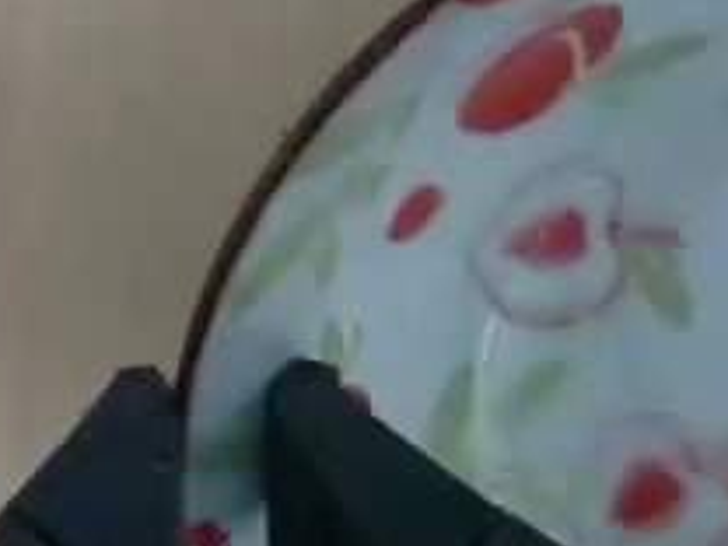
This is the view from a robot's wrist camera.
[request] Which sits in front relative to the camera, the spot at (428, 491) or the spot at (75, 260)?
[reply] the spot at (428, 491)
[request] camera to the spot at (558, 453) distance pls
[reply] about 13.3 cm
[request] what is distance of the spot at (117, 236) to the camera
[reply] about 12.6 cm
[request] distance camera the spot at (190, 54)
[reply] about 12.1 cm
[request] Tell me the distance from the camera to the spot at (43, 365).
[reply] about 12.8 cm
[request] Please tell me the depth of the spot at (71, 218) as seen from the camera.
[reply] about 12.4 cm
